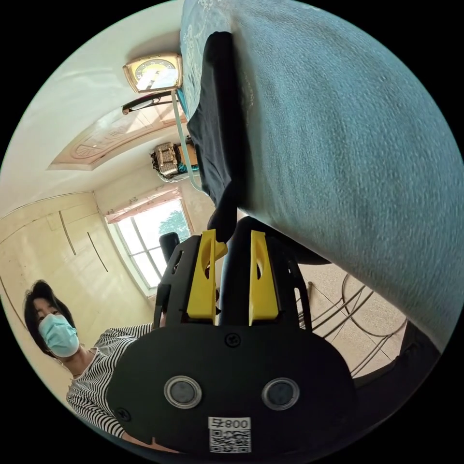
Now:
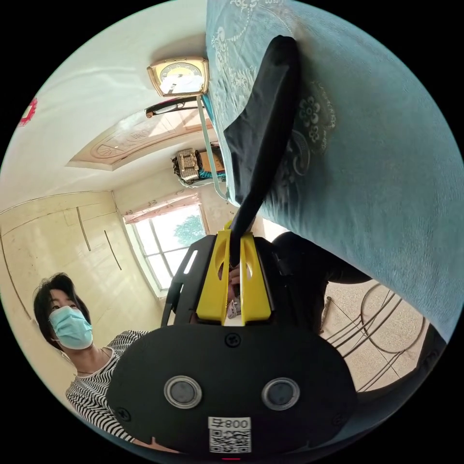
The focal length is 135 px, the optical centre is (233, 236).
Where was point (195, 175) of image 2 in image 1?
[174, 169]
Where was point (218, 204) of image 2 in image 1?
[199, 197]
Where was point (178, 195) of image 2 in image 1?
[158, 190]
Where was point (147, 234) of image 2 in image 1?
[130, 233]
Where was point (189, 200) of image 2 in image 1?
[170, 195]
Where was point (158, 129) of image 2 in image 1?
[135, 125]
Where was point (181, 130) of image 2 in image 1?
[159, 124]
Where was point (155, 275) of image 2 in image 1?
[142, 274]
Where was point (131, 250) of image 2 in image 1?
[115, 251]
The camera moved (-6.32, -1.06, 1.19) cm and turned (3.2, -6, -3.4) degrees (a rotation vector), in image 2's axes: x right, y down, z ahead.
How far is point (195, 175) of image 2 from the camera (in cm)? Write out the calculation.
In image 1: (174, 169)
Lens distortion: too large to triangulate
Depth ~ 241.7 cm
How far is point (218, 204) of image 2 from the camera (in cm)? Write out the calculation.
In image 1: (199, 197)
Lens distortion: small
With the camera's turn undone = (199, 197) rotated by (-3.2, 6, 3.4) degrees = (216, 204)
Disparity in x = 216 - 218 = -2 px, too small to triangulate
Depth ~ 354.9 cm
